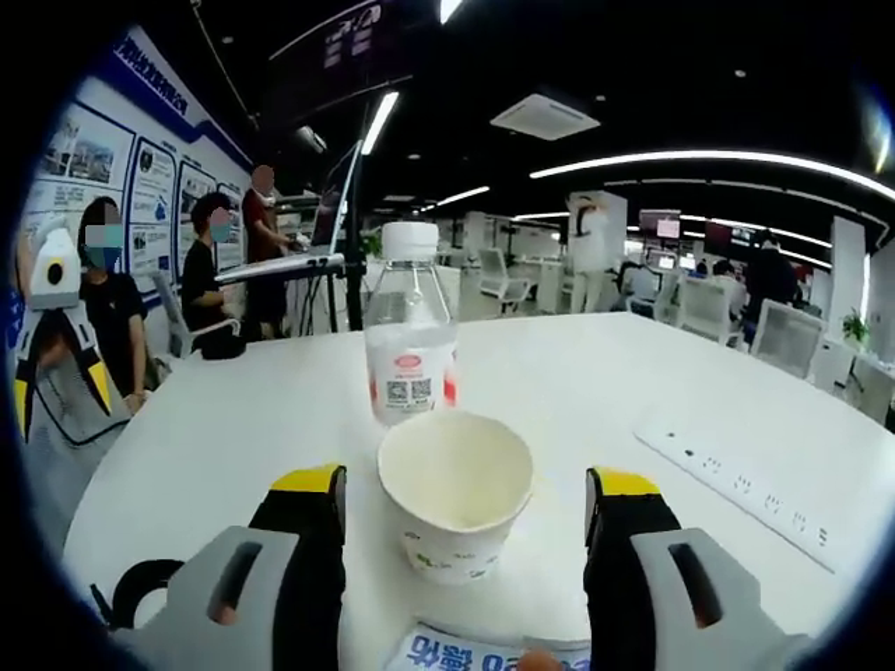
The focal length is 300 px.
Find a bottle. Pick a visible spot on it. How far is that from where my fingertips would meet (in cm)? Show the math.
Where the fingertips would meet: at (486, 462), depth ≈ 12.8 cm
Bottle: at (411, 327), depth ≈ 15.5 cm
Forward = object depth − fingertip depth = 15.5 − 12.8 = 2.7 cm
Right of the fingertips ≈ -3.8 cm
Down from the fingertips ≈ -6.3 cm
Distance = √(forward² + right² + down²) = √(2.7² + (-3.8)² + (-6.3)²) = 7.8 cm
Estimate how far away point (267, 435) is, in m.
0.228
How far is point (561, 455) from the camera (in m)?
0.233
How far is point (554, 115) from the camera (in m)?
2.321
